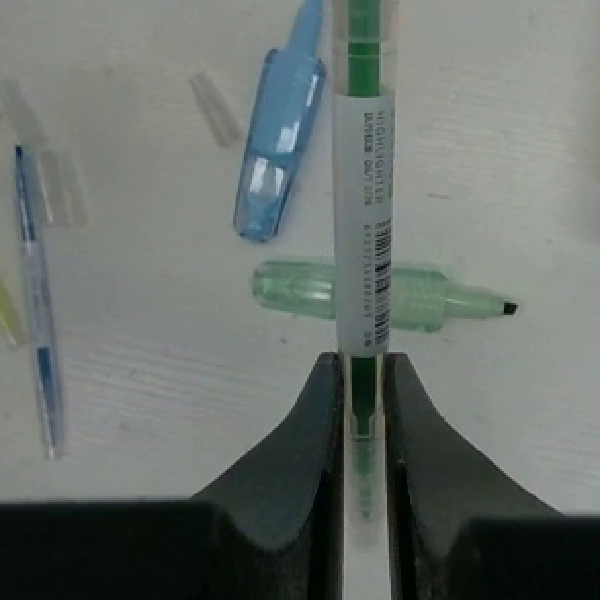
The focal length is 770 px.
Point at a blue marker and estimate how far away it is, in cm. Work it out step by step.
Pixel: (278, 133)
Endpoints: (253, 107), (314, 119)
Span in the image = √((314 − 253)² + (119 − 107)²) = 62 px
True span ≈ 2.7 cm
Distance = focal length × true span ÷ span in the image = 770 × 2.7 ÷ 62 = 33.5 cm
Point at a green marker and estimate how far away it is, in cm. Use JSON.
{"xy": [448, 298], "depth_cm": 33.1}
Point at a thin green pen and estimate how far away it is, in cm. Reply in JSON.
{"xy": [362, 75], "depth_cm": 11.8}
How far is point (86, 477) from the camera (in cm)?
35.3
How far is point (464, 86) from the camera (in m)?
0.335
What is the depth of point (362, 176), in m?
0.125
